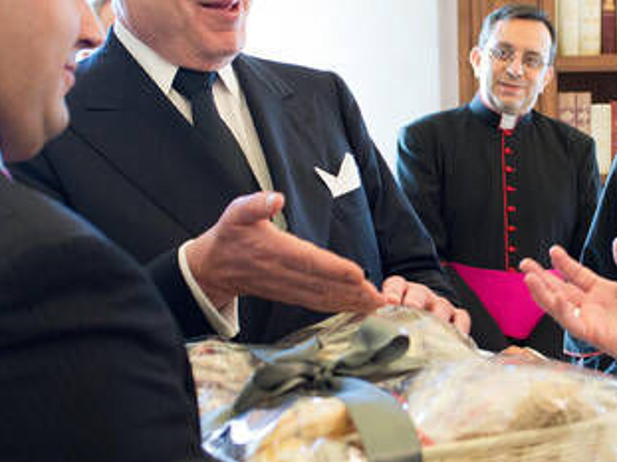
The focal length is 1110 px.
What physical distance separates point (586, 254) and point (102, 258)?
215 centimetres

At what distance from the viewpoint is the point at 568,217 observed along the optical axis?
463cm

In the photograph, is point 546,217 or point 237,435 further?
point 546,217

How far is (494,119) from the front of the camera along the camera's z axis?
4698 millimetres

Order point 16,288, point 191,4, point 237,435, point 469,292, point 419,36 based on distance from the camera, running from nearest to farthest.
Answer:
point 16,288, point 237,435, point 191,4, point 469,292, point 419,36

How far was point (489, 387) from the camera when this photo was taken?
1.10 meters

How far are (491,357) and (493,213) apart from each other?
3.32m

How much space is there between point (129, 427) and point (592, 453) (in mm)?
451

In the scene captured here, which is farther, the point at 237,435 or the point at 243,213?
the point at 243,213

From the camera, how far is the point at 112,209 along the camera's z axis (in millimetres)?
1833

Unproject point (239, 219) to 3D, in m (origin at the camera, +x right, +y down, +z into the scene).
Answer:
(-0.09, -0.02, 1.49)

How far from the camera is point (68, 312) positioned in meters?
0.92

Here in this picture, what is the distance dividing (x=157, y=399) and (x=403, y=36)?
5.10m

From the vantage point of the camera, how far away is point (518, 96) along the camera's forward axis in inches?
183

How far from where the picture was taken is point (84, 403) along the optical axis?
36.2 inches

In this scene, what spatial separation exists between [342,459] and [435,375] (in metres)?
0.21

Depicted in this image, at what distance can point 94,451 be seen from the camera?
3.02ft

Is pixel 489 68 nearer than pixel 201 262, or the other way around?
pixel 201 262

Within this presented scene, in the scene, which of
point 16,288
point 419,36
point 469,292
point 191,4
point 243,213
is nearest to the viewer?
point 16,288

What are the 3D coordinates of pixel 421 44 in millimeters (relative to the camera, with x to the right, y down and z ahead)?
(609, -1005, 5904)

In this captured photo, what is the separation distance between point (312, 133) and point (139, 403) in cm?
116

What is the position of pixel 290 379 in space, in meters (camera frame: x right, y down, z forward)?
(-0.02, 0.16, 1.17)

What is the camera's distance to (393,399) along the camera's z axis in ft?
3.55
